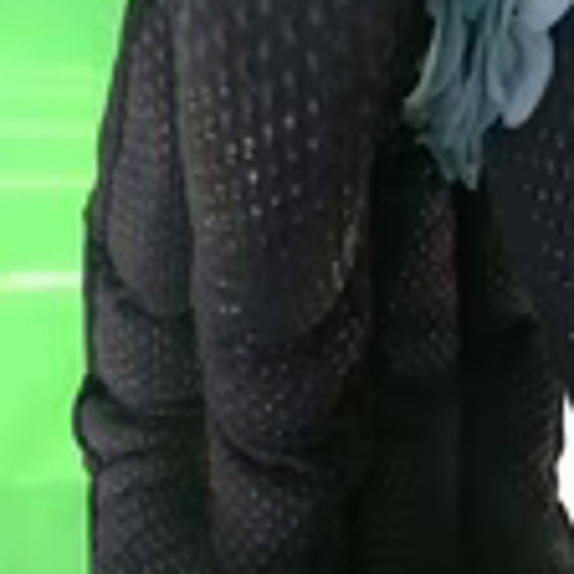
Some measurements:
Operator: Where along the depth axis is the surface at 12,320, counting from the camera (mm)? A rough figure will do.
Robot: 1000
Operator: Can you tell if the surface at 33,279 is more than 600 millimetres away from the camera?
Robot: yes
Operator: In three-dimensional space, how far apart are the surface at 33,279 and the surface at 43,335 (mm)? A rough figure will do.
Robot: 57
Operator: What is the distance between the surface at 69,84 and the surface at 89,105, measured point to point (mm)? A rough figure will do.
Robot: 35
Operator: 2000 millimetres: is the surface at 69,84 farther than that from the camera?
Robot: no
